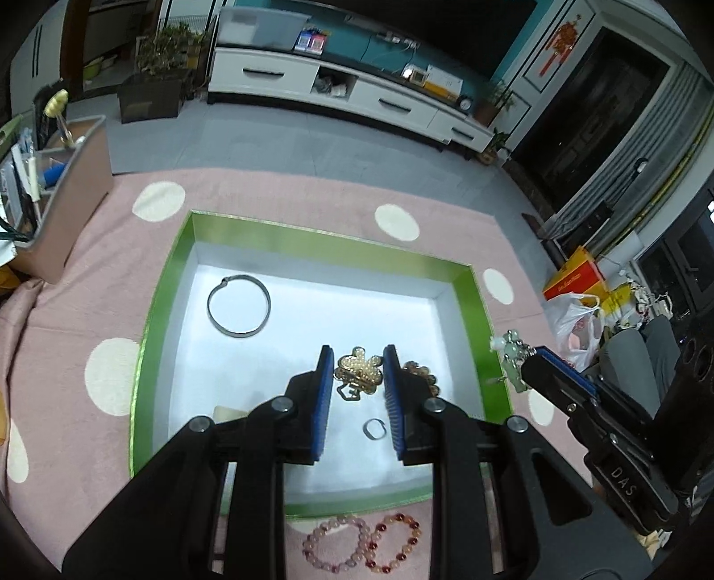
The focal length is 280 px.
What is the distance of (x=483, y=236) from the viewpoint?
0.472 m

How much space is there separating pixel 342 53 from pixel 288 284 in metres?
1.851

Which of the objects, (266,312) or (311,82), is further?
(311,82)

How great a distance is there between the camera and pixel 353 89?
1.329 metres

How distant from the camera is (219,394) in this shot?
0.184 meters

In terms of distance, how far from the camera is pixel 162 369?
5.87 inches

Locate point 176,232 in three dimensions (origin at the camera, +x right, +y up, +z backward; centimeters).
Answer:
(-19.3, 5.4, -24.5)

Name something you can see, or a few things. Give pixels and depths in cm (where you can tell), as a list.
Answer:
- gold pearl brooch [359,373]: 11.8 cm
- silver bangle [239,311]
- green box [473,321]: 25.7 cm
- dark bead bracelet [422,375]

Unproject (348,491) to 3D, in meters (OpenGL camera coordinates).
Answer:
(-0.007, -0.168, -0.174)

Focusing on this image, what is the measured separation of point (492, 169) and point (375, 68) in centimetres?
148.4

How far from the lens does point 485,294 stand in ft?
1.241

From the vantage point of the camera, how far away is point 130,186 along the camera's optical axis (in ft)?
0.803

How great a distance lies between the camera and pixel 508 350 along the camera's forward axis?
0.443 ft

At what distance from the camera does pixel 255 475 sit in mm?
50

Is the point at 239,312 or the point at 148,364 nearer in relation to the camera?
the point at 148,364

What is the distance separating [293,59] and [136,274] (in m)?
1.484

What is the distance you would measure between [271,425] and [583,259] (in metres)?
1.603

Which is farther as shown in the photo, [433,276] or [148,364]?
[433,276]
